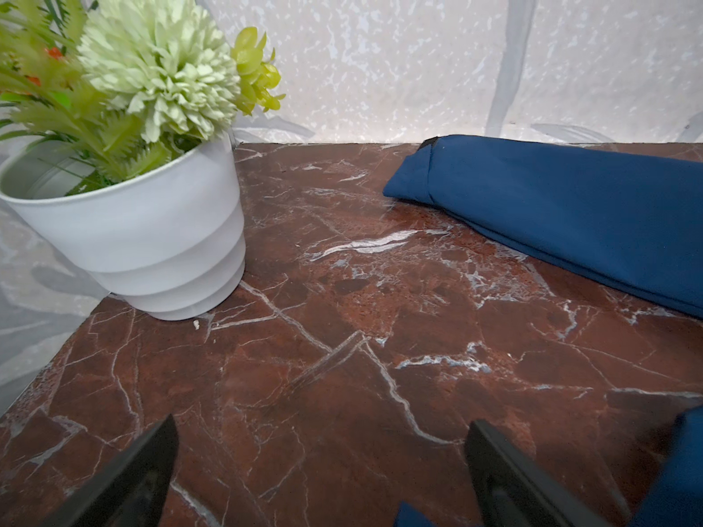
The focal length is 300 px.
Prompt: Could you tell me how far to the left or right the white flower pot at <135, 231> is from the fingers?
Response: left by 9.5 centimeters

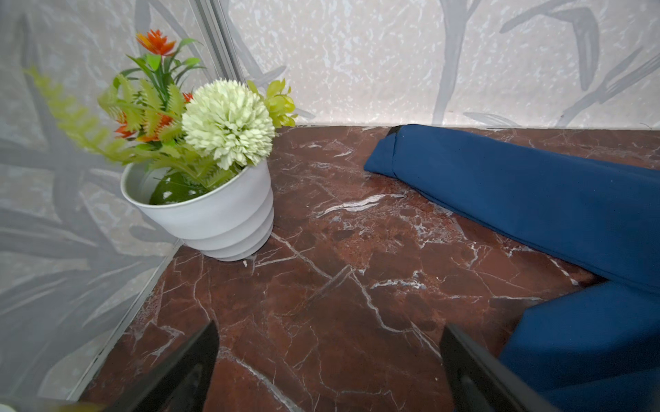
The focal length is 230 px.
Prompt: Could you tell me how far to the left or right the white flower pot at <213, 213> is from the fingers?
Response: left by 9.6 centimeters

